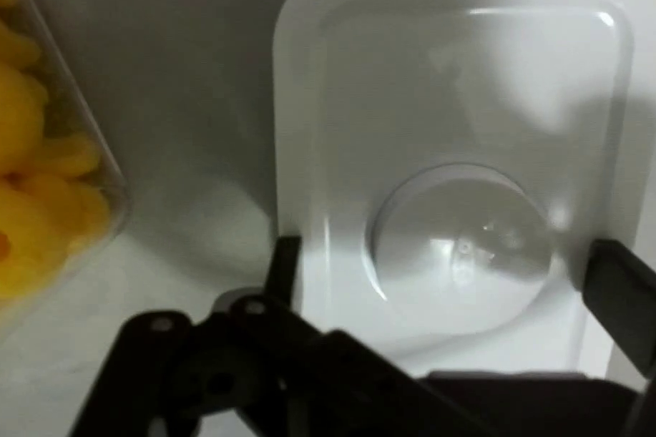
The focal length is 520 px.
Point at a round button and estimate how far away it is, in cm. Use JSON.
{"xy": [462, 239], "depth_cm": 15.5}
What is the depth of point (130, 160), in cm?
19.3
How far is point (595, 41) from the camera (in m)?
0.147
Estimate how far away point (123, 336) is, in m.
0.103
